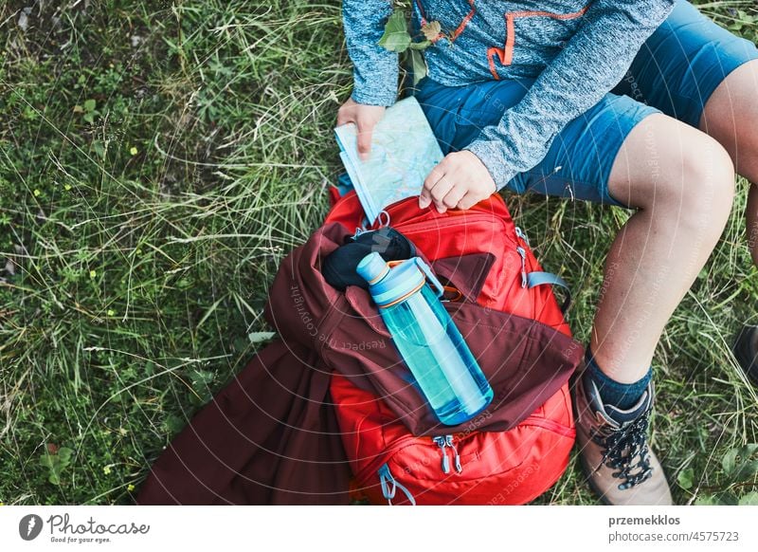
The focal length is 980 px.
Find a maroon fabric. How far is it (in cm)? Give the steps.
Location: (353, 344)
Opposite edges: (141, 488), (562, 333)
Apparent size = √((562 − 141)² + (488 − 333)²) = 449 px
Physical size ≈ 59.6 cm
Depth = focal length × physical size ÷ apparent size = 980 × 59.6 ÷ 449 = 130.1 cm
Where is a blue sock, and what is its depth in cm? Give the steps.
Location: (615, 387)
Opposite edges: (586, 370), (640, 397)
Apparent size = √((640 − 586)² + (397 − 370)²) = 60 px
Physical size ≈ 8.2 cm
Depth = focal length × physical size ÷ apparent size = 980 × 8.2 ÷ 60 = 133.9 cm
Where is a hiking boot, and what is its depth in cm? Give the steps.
Location: (618, 449)
Opposite edges: (580, 374), (645, 504)
Apparent size = √((645 − 580)² + (504 − 374)²) = 145 px
Physical size ≈ 20.7 cm
Depth = focal length × physical size ÷ apparent size = 980 × 20.7 ÷ 145 = 139.9 cm
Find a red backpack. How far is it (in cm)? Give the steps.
Location: (467, 449)
Opposite edges: (450, 503), (473, 207)
Apparent size = √((473 − 450)² + (503 − 207)²) = 297 px
Physical size ≈ 38.8 cm
Depth = focal length × physical size ÷ apparent size = 980 × 38.8 ÷ 297 = 128.0 cm
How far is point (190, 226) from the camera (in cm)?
145.7
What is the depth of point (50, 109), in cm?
145.8
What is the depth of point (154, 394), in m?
1.428
